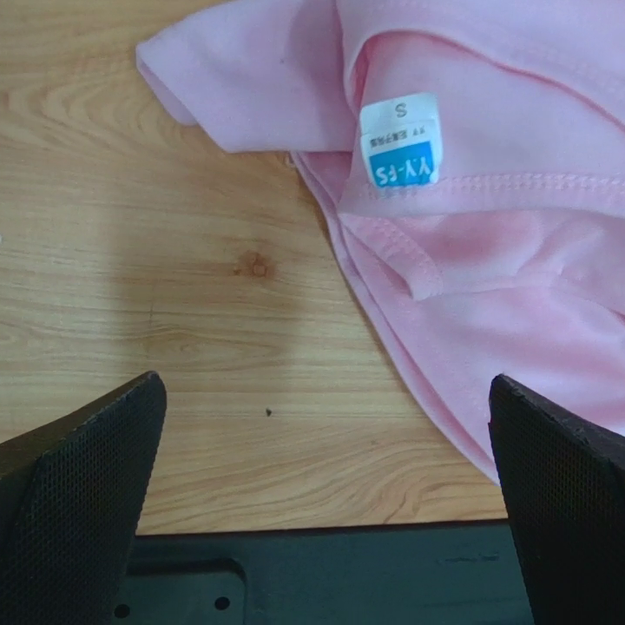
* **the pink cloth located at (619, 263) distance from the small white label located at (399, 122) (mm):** 125
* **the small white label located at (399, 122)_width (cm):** 2.5
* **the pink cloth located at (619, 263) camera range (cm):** 24.0
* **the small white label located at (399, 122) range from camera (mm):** 177
